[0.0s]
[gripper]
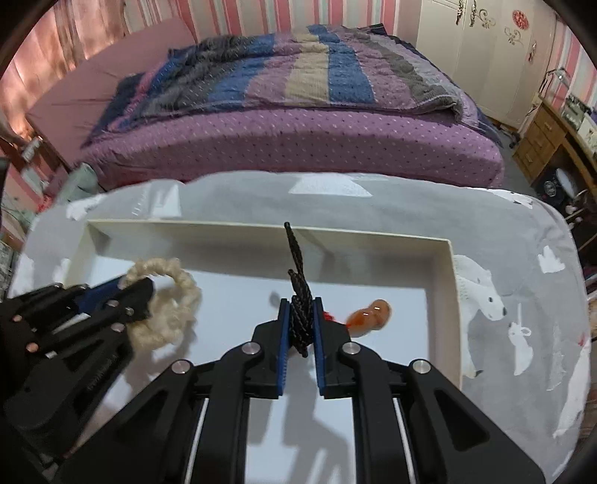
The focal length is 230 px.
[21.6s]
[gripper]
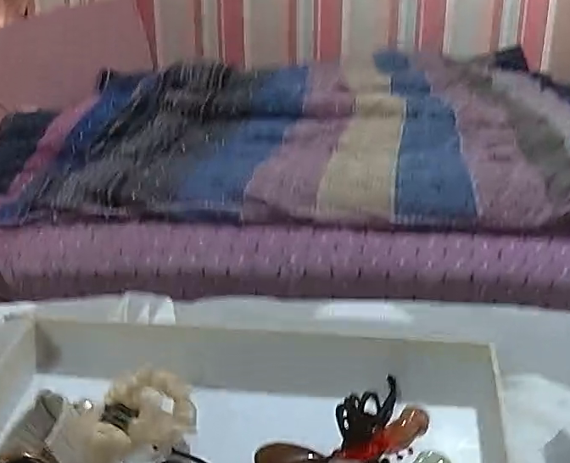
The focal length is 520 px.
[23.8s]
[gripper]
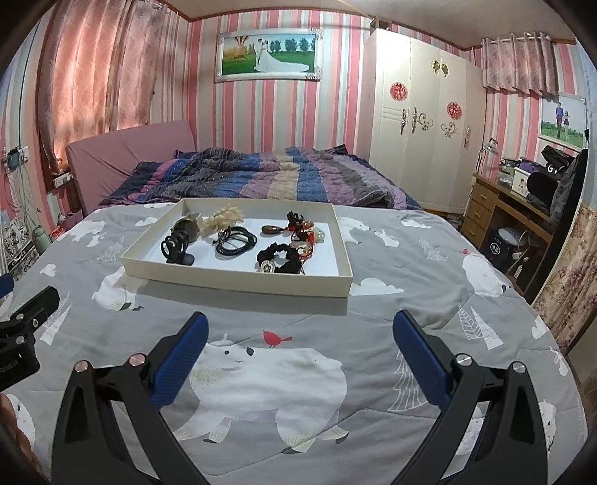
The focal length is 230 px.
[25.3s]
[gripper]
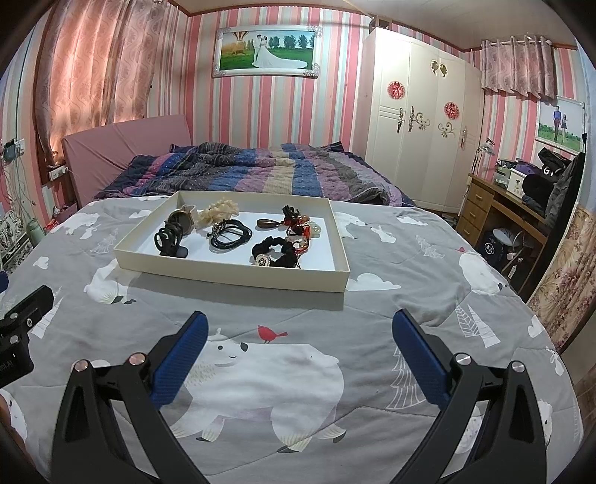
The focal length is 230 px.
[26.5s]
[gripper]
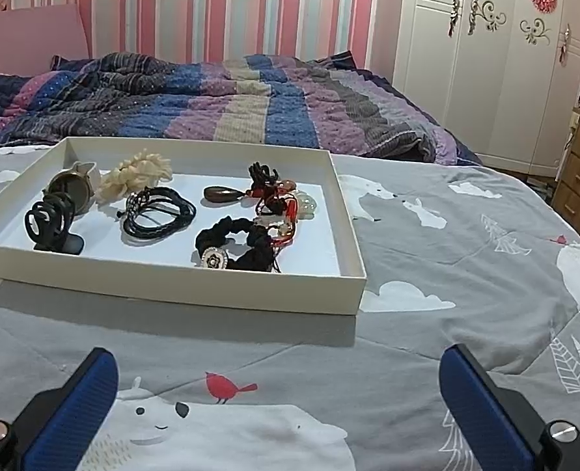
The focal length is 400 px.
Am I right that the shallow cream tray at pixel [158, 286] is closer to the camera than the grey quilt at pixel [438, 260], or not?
Yes
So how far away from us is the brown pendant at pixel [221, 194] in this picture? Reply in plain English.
Somewhere near 39.7 cm.
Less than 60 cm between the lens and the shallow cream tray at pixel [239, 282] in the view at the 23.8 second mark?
Yes
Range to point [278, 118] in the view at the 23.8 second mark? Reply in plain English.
That's 260.4 cm.
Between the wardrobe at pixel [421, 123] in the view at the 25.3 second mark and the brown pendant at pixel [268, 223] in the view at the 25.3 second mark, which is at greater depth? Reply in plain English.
The wardrobe, by depth.
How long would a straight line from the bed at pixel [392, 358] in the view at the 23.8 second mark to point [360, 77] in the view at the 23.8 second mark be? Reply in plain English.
It comes to 314.9 cm.
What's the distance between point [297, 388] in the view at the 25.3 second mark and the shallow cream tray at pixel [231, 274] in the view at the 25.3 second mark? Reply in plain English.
Somewhere around 15.1 cm.
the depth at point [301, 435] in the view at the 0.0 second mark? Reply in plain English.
Maybe 11.3 cm.
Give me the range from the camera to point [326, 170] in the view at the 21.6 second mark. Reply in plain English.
It's about 119.7 cm away.
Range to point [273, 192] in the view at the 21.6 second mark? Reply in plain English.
Roughly 112.8 cm from the viewpoint.
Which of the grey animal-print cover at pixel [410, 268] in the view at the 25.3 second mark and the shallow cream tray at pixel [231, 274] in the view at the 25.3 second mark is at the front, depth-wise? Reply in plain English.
The shallow cream tray is nearer the lens.
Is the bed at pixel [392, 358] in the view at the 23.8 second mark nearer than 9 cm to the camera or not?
No
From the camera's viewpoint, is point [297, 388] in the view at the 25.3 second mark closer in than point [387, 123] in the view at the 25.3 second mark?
Yes
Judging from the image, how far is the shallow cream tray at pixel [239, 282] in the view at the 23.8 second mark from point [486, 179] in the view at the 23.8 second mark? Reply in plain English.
Roughly 248.9 cm in a straight line.
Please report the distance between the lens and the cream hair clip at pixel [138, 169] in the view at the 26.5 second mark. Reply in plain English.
I'd estimate 40.3 cm.
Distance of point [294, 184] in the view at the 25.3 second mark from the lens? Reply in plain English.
Its depth is about 129.0 cm.
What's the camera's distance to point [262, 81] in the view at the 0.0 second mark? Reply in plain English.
76.4 cm.
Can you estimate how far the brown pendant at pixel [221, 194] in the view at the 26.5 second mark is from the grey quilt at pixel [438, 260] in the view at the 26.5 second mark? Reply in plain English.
approx 21.9 cm
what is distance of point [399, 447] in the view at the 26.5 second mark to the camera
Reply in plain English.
Approximately 19.3 cm.
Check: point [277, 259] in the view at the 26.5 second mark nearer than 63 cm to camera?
Yes
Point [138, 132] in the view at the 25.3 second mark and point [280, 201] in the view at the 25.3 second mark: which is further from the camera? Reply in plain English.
Looks like point [138, 132] in the view at the 25.3 second mark.
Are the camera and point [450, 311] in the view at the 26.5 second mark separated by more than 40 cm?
No
